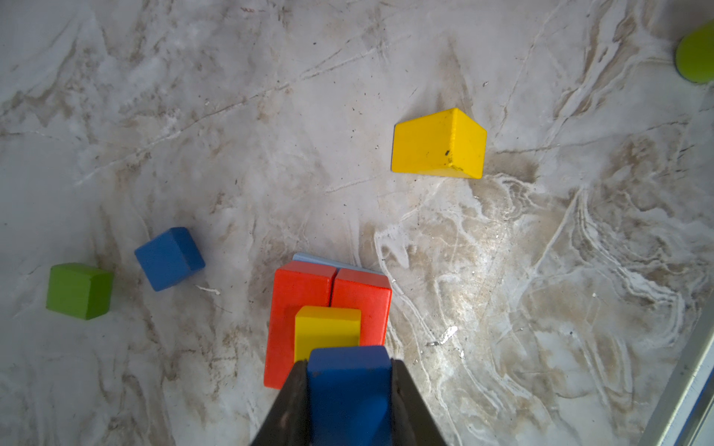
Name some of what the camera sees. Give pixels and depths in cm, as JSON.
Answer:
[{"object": "loose blue cube", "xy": [170, 257], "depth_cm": 16.3}, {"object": "yellow block", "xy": [326, 332], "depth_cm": 11.4}, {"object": "green cube", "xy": [79, 290], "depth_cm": 16.9}, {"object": "dark blue block", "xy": [350, 389], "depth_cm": 8.6}]

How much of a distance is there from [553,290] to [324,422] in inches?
6.45

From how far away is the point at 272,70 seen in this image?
0.167 meters

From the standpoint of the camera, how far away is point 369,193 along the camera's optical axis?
0.168m

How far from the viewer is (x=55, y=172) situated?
7.10 inches

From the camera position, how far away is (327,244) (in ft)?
0.563

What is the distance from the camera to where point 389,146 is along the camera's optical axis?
165 mm

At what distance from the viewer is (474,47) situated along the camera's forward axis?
15.8 centimetres

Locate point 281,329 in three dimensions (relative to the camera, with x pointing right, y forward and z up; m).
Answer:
(-0.037, 0.131, -0.046)

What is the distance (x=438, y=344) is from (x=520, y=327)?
0.180ft

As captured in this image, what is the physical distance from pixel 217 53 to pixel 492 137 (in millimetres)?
189

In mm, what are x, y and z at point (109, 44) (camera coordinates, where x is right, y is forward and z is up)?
(-166, 172, 122)

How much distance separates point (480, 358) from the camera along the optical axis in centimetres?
17.0

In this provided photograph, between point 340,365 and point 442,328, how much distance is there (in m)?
0.107

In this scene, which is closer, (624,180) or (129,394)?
(624,180)

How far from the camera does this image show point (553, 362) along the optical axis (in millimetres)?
167

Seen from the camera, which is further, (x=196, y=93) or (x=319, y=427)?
(x=196, y=93)

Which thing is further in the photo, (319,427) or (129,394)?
(129,394)
